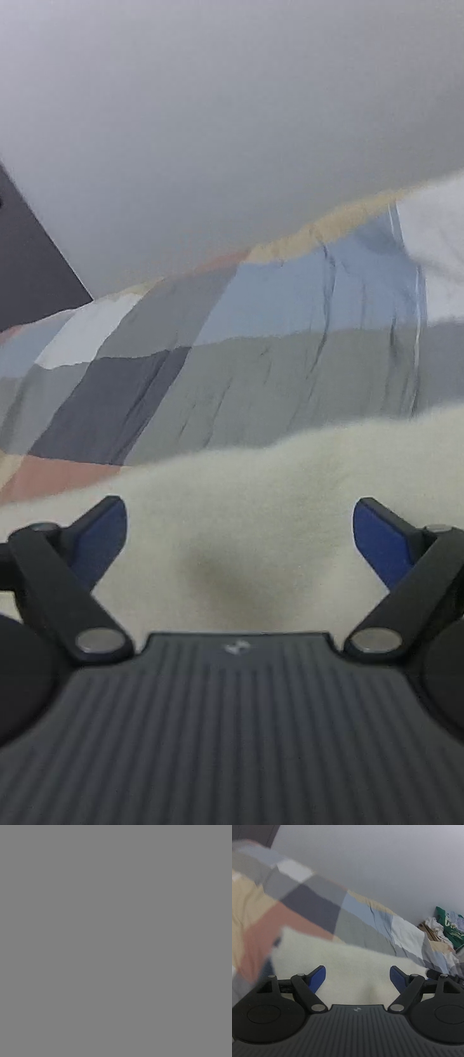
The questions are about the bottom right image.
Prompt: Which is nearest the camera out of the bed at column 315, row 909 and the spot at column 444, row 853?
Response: The bed at column 315, row 909

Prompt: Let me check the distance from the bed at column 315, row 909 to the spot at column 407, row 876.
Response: 960 millimetres

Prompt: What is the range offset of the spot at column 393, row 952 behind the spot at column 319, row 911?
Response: 71 millimetres

